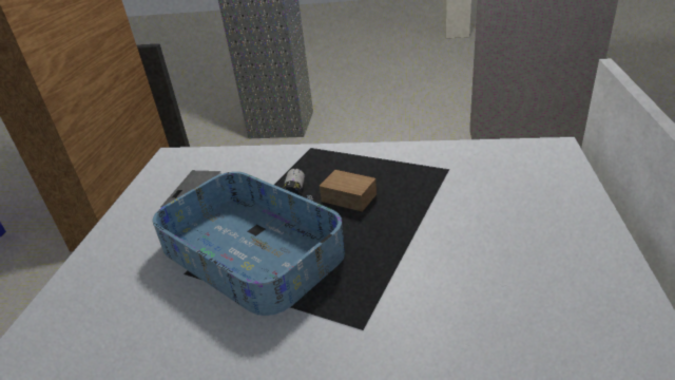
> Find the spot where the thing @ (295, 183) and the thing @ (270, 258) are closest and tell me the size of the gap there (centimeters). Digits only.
3
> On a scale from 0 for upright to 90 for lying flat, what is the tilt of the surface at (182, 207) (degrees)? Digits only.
0
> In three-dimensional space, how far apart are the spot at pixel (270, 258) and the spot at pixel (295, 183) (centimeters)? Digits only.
17
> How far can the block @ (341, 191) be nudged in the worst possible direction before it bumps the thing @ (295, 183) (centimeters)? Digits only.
4
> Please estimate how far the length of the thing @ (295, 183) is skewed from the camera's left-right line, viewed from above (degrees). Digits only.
86
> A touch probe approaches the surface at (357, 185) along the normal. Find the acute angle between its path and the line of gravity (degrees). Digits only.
0
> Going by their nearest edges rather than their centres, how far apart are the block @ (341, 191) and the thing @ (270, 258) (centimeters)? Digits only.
7
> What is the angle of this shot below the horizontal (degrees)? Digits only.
33
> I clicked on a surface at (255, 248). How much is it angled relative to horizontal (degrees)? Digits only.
0
